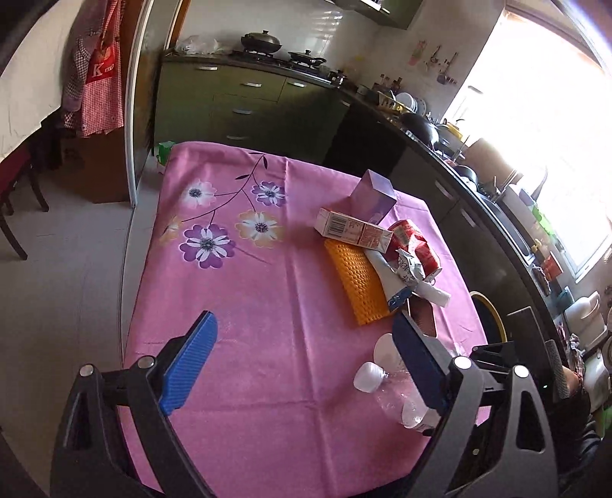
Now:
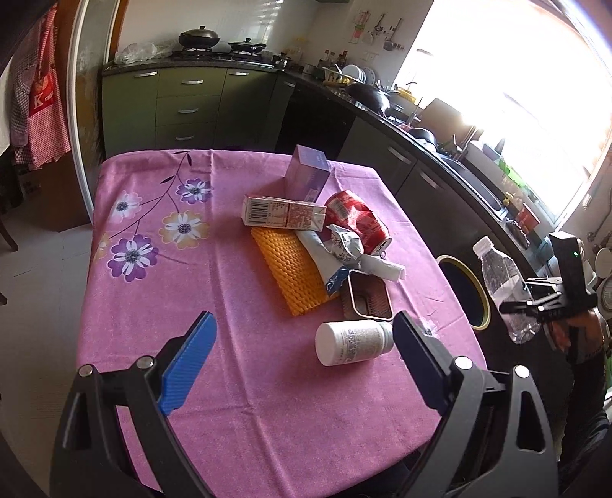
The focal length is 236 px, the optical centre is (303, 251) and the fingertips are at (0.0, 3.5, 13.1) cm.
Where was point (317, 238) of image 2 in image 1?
[383, 258]
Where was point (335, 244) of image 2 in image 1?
[401, 267]
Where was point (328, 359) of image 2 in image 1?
[384, 367]
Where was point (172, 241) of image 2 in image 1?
[249, 237]
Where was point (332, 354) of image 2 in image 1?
[387, 363]
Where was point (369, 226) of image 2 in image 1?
[425, 255]
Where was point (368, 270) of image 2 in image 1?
[421, 294]
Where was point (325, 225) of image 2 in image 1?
[390, 248]
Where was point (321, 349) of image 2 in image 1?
[379, 357]
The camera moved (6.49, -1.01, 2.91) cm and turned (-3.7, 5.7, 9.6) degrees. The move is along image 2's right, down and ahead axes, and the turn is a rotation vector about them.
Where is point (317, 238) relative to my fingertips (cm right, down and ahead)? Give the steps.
In image 1: (383, 258)
Lens distortion: too large to triangulate
Estimated depth ~ 31.5 cm
Right of the camera = (x - centre x) * depth / focal length = (317 - 303) * 31.5 / 236 = 1.9 cm
Down from the camera = (y - centre y) * depth / focal length = (238 - 251) * 31.5 / 236 = -1.7 cm
Offset = (right, down, depth) - fingertips = (1.9, -1.7, 31.5) - (0.0, 3.5, 13.1) = (1.9, -5.2, 18.4) cm
Between the fingers? no
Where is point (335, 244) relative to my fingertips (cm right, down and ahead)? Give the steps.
In image 1: (401, 267)
Lens distortion: too large to triangulate
Estimated depth ~ 28.5 cm
Right of the camera = (x - centre x) * depth / focal length = (335 - 303) * 28.5 / 236 = 3.9 cm
Down from the camera = (y - centre y) * depth / focal length = (244 - 251) * 28.5 / 236 = -0.8 cm
Offset = (right, down, depth) - fingertips = (3.9, -0.8, 28.5) - (0.0, 3.5, 13.1) = (3.9, -4.3, 15.4) cm
Between the fingers? no
